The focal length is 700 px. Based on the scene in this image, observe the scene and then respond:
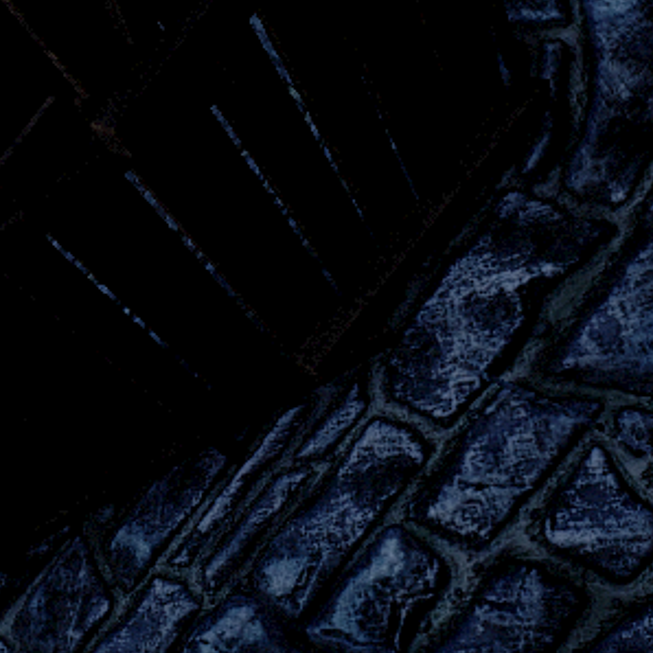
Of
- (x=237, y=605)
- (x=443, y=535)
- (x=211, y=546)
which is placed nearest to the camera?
(x=443, y=535)

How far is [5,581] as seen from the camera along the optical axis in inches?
142

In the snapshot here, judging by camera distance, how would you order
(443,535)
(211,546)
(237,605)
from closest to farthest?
(443,535) < (237,605) < (211,546)

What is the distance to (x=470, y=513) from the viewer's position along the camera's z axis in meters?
2.73

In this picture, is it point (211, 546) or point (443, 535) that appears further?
point (211, 546)

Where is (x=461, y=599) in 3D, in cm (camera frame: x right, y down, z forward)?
(49, 102, 254)

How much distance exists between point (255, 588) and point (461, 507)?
0.94 meters

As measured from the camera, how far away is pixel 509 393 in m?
2.99

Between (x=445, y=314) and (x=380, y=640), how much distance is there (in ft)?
4.92

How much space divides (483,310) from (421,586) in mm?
1267

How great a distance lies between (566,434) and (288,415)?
1255 mm

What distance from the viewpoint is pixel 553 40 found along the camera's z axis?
3379mm

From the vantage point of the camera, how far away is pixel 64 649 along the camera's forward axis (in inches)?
124

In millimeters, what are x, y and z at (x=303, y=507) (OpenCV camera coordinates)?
(-104, 823, 3066)

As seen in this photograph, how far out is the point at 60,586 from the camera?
134 inches

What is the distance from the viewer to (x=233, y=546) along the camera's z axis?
122 inches

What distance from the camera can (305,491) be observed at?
311cm

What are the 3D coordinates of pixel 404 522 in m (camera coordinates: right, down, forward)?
(0.31, 0.81, 2.82)

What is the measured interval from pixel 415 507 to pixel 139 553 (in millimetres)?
1434

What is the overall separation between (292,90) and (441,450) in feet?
9.10

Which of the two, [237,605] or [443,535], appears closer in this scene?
[443,535]

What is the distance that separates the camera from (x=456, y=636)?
246 cm
